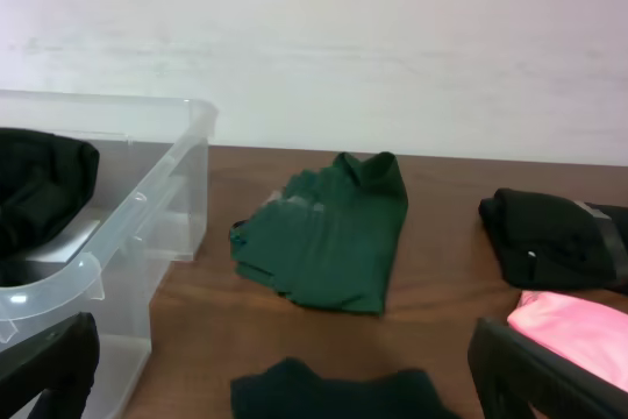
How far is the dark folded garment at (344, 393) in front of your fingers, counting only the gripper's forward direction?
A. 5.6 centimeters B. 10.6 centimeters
B
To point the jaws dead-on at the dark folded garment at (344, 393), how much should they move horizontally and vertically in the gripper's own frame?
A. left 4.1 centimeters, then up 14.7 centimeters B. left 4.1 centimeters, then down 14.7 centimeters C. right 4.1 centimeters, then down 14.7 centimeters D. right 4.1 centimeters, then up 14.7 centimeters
C
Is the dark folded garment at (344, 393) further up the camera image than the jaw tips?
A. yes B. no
B
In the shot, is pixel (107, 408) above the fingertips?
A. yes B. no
B
